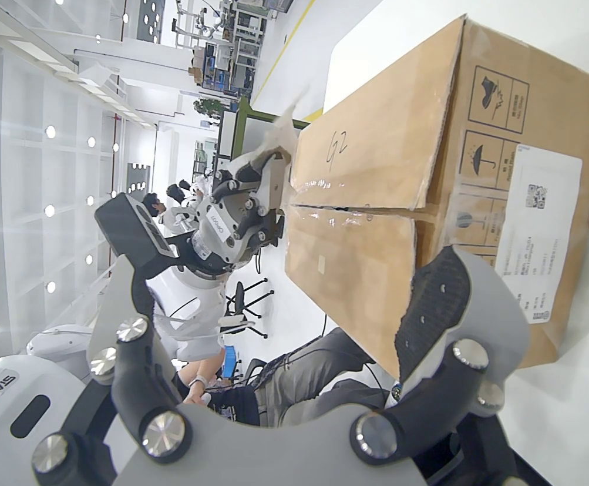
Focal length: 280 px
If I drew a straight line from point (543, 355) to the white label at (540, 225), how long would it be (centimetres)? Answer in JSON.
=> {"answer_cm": 12}
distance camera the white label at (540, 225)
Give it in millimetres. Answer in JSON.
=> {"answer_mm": 203}
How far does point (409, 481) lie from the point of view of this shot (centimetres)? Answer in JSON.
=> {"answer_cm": 5}
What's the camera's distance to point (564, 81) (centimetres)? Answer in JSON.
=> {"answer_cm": 18}
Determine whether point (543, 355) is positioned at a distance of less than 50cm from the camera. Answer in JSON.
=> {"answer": true}
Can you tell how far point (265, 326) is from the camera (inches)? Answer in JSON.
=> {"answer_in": 143}
